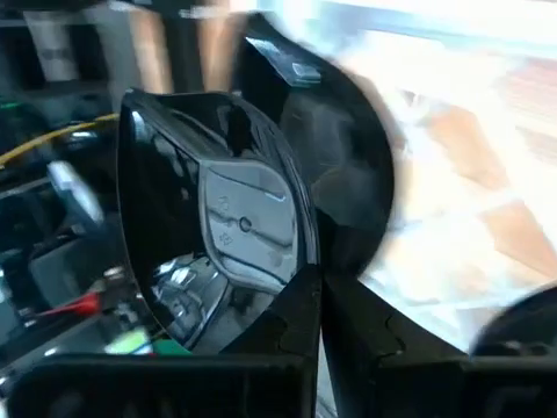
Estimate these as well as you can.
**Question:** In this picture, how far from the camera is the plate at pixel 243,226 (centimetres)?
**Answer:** Around 13.2 cm

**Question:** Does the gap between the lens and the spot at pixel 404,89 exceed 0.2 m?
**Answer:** No

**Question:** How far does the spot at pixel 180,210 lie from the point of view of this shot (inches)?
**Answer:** Around 5.8 in

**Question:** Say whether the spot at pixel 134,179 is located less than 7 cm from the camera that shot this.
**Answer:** No

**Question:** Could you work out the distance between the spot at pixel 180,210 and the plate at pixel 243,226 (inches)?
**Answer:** Around 1.2 in

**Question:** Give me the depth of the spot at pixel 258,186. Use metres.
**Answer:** Around 0.126 m

